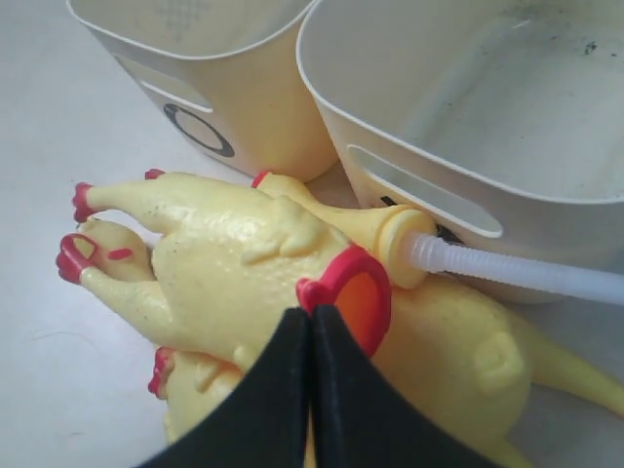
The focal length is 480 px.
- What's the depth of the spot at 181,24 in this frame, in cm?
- ~38.9 centimeters.
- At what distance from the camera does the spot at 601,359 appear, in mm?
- ~261 millimeters.
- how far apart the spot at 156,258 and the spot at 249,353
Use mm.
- ~68 millimeters.
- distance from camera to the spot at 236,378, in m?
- ~0.230 meters.
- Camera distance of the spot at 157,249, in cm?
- ~22.6 centimeters.
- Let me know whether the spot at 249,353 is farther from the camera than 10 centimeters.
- Yes.
